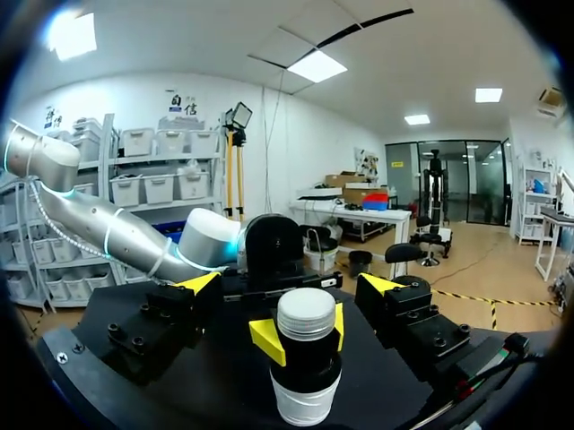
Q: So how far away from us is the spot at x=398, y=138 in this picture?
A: 443.9 cm
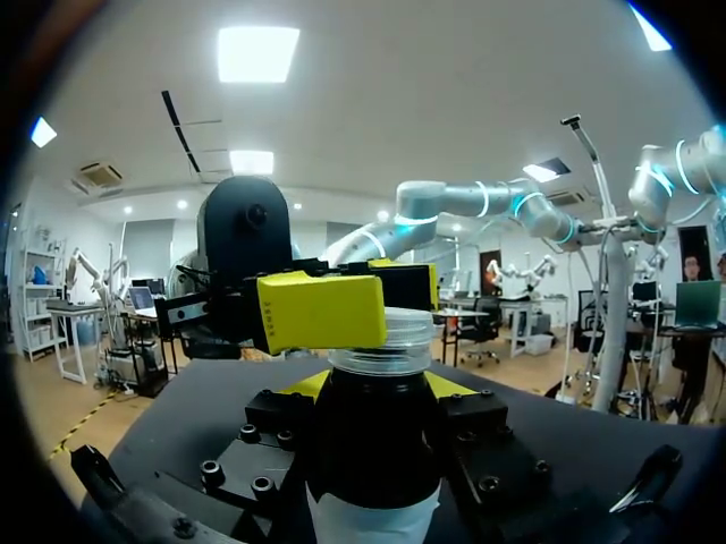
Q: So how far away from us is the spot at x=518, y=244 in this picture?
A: 462.5 cm
